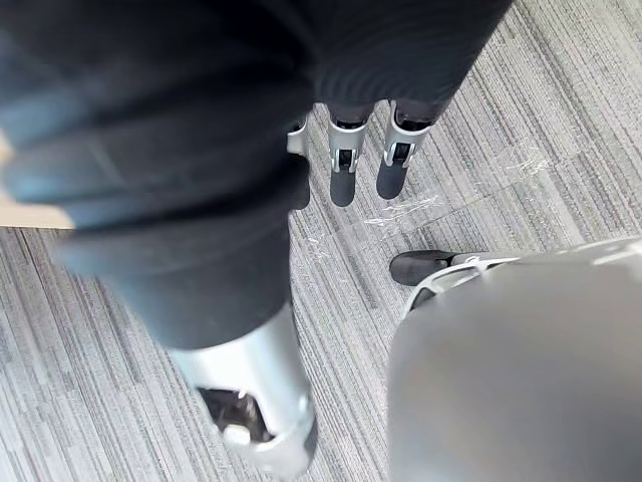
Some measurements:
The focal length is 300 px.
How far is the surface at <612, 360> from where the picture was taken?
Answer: 4.2 in
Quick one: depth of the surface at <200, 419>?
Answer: 27.7 in
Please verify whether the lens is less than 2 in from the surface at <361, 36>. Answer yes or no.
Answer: no
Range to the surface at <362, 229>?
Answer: 22.7 in
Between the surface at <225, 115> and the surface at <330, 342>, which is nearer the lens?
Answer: the surface at <225, 115>
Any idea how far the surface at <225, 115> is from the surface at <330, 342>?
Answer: 23.6 in
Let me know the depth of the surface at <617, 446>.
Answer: 3.5 in
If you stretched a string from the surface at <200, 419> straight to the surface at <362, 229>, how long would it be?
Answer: 22.4 in
